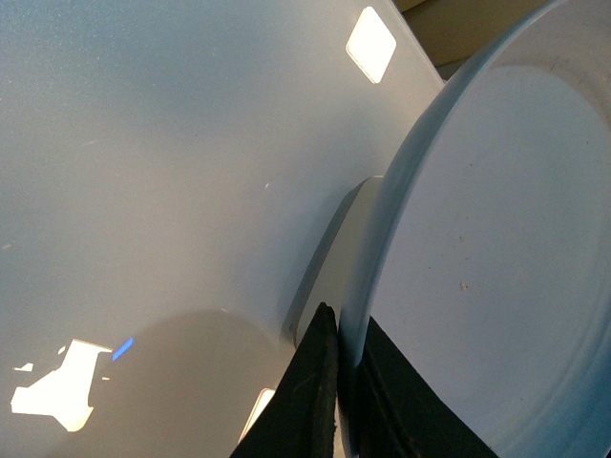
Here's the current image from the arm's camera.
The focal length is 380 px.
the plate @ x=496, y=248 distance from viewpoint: 14 cm
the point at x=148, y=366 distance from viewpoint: 33 cm
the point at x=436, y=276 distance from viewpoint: 13 cm
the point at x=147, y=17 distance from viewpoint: 32 cm
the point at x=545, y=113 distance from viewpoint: 14 cm
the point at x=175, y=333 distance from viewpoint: 35 cm
